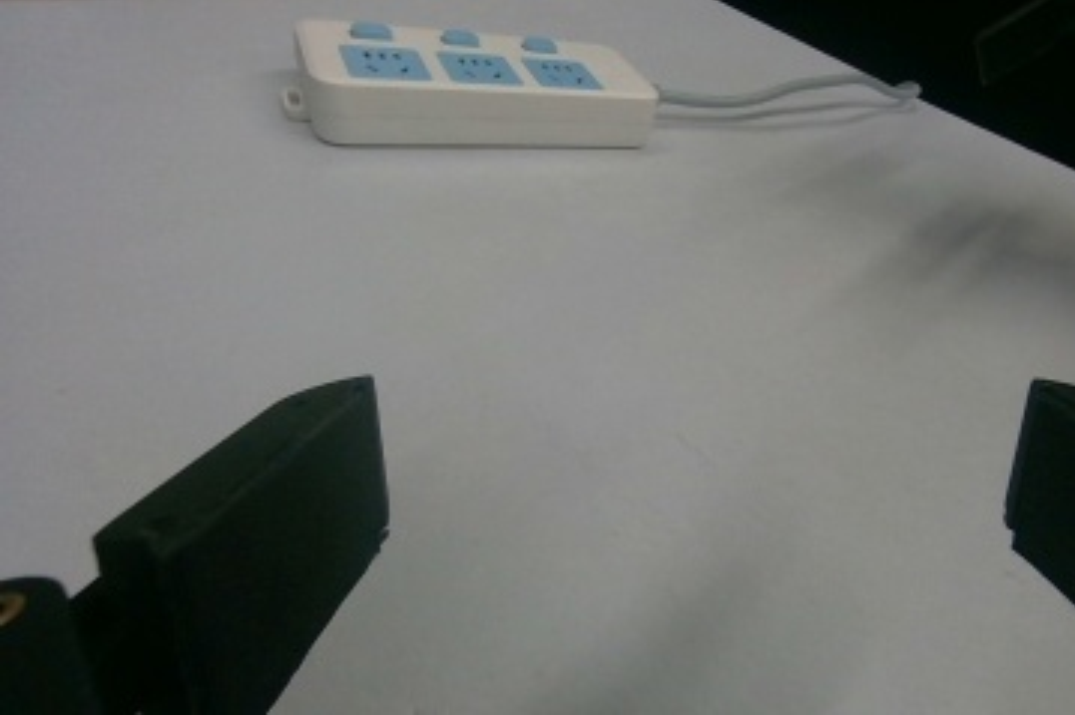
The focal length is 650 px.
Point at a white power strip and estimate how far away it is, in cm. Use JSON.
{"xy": [402, 85], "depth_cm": 27.3}
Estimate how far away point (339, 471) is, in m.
0.076
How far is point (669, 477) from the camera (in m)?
0.199
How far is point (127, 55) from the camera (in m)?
0.292
